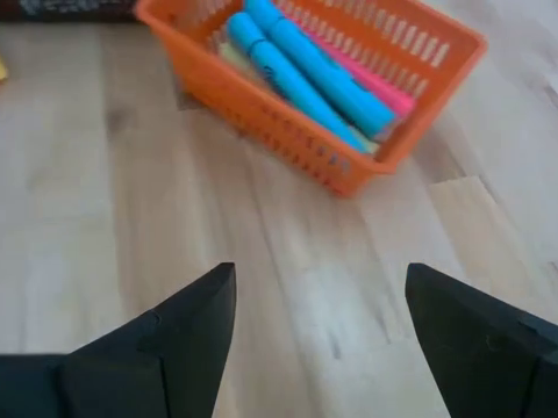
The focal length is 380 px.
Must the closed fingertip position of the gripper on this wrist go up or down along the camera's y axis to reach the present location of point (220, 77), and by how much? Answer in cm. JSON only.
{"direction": "up", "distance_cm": 8.6}

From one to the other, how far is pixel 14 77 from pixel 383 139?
22.9cm

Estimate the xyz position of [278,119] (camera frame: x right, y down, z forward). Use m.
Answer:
(0.000, -0.045, 0.188)

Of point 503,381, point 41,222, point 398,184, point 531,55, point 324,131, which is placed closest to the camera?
point 503,381

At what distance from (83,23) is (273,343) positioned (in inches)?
9.74

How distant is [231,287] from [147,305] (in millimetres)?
101

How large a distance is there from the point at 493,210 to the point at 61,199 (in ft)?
0.798

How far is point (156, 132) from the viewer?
0.226 m

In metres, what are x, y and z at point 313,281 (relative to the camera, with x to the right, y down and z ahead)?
(0.018, 0.037, 0.192)

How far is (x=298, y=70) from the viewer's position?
0.221 m

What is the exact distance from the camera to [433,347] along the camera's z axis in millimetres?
89

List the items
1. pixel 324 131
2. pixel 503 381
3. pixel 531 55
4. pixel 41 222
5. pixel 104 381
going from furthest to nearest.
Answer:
pixel 531 55, pixel 41 222, pixel 324 131, pixel 503 381, pixel 104 381

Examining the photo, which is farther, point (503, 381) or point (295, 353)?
point (295, 353)

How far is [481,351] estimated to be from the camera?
7.0cm

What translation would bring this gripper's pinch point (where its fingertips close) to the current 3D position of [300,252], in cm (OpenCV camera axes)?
(-0.1, 0.4, 9.0)

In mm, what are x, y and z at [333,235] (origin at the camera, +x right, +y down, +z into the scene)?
(29, 14, 204)

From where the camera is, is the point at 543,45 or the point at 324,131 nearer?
the point at 324,131

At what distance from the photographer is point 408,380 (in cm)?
17.4

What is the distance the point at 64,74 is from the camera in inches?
9.47

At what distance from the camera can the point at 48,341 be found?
0.172 meters

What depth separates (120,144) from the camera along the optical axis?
0.723 ft

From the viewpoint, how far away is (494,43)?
283 millimetres

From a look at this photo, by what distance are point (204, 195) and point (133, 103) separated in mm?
79

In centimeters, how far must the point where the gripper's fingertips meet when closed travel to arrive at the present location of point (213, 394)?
4.3

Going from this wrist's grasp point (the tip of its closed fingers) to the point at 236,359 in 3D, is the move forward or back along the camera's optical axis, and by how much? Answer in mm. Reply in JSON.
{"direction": "forward", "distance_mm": 65}

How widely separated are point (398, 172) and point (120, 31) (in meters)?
0.209

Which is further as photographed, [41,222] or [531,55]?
[531,55]
